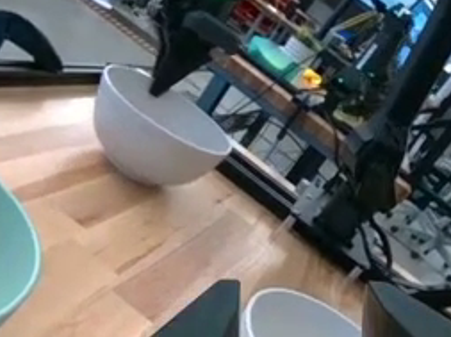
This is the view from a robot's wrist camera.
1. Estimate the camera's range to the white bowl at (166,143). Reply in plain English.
That's 56.4 cm.
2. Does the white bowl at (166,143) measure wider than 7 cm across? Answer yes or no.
yes
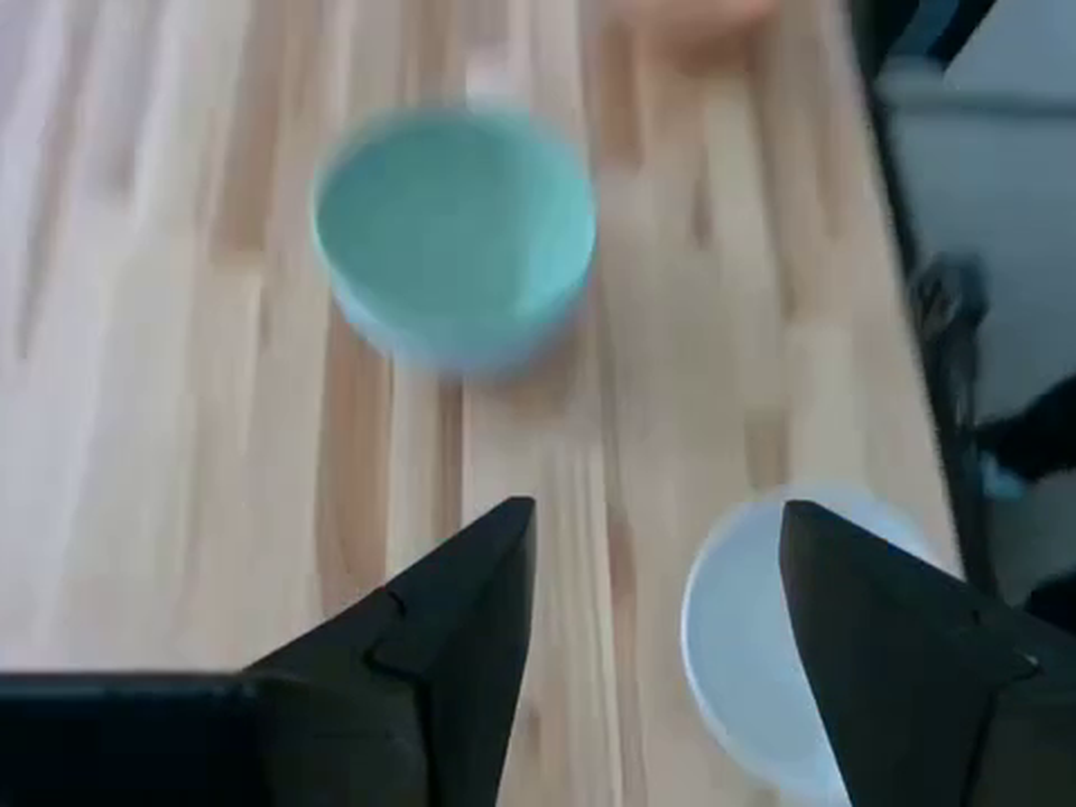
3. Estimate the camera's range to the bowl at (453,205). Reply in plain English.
That's 42.6 cm.
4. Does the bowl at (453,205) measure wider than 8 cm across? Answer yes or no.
yes
